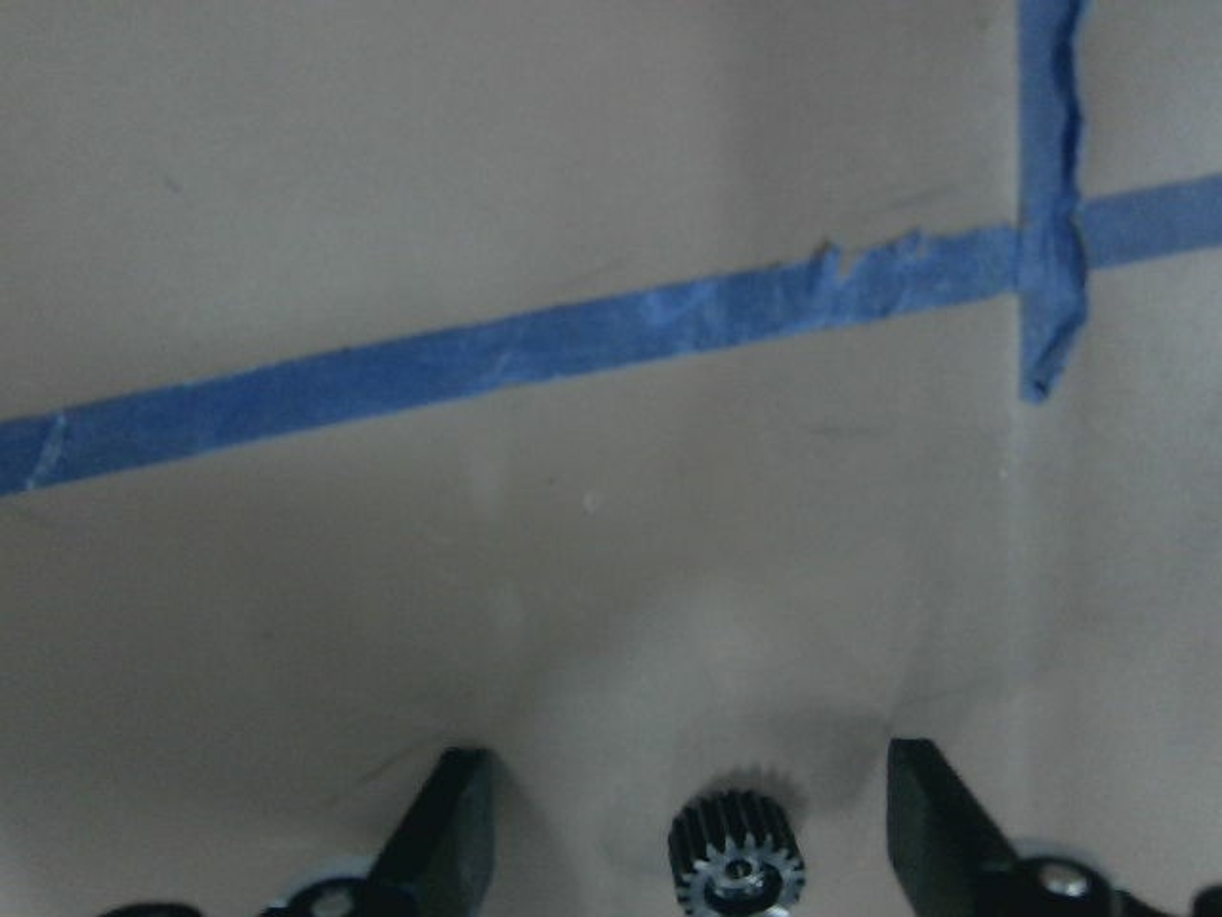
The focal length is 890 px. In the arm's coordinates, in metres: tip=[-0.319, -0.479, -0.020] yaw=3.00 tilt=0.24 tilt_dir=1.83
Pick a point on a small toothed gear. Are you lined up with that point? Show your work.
Small toothed gear: at (736, 860)
Spot straight below the gripper: (684, 779)
Offset right in the picture ≈ 0.006 m
Offset up in the picture ≈ -0.003 m
Picture right, in the arm's axes = (cos(yaw), sin(yaw)) = (cos(3.00), sin(3.00)) = (-0.990, 0.141)
Picture up, in the arm's axes = (-sin(yaw), cos(yaw)) = (-0.141, -0.990)
Move = offset right × picture right + offset up × picture up = 0.006 × (-0.990, 0.141) + (-0.003) × (-0.141, -0.990) = (-0.006, 0.004) m
Target = tip + move = (-0.319, -0.479) + (-0.006, 0.004) = (-0.325, -0.475) m
Length of the move = √((-0.006)² + 0.004²) = 0.007 m
Lined up (within 0.02 m)? 0.007 < 0.02, so yes
